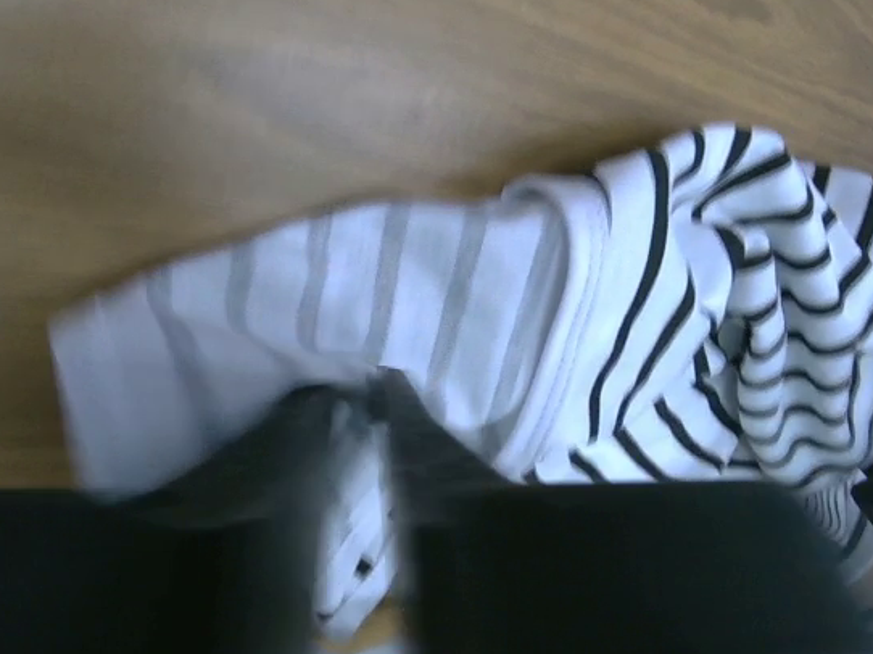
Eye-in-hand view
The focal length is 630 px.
Prompt: If the cloth at (670, 313) moves right, does it get farther from the gripper? (yes/no)
Response: yes

Prompt: In the wrist camera's frame, what's the left/right, up/down and forward/back translation from the black strip at (659, 168) to the cloth at (670, 313)? (in mm) A rough figure will do.
Response: right by 10; down by 40; forward by 16

